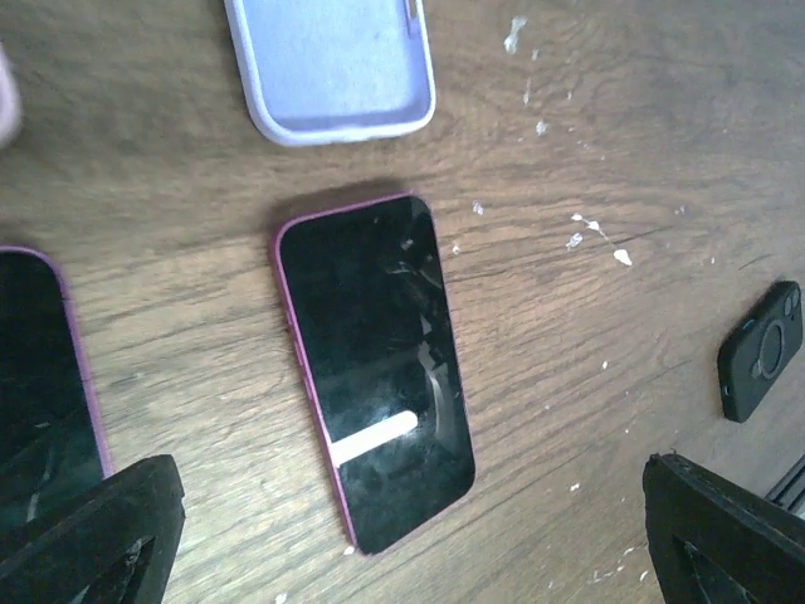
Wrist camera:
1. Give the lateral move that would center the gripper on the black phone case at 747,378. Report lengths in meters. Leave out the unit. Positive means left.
-0.292
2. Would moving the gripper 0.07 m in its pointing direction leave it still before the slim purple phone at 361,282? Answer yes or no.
yes
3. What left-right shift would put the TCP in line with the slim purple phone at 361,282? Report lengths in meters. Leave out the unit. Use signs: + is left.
+0.019
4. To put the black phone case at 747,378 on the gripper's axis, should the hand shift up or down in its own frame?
down
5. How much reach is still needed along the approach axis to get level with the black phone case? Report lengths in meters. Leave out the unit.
0.283
